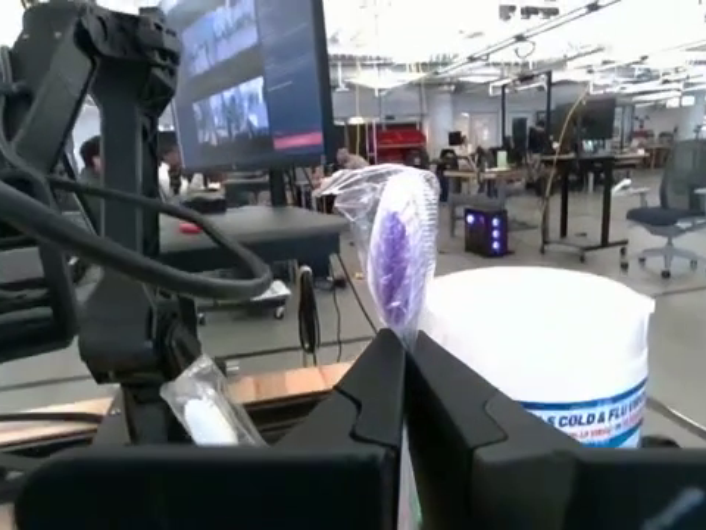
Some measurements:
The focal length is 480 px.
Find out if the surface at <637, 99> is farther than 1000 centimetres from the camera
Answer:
no
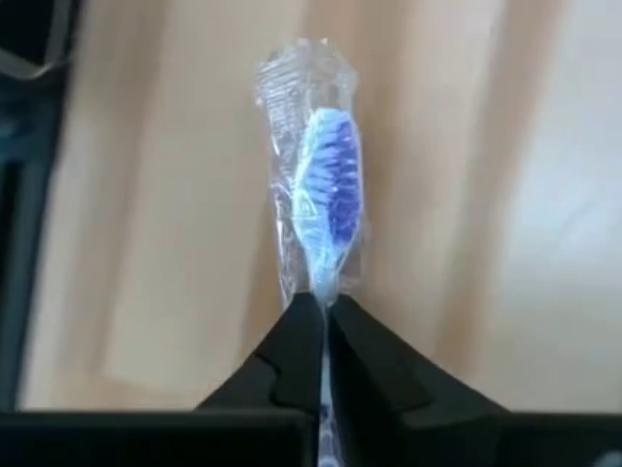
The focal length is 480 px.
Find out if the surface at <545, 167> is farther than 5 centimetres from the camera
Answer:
yes
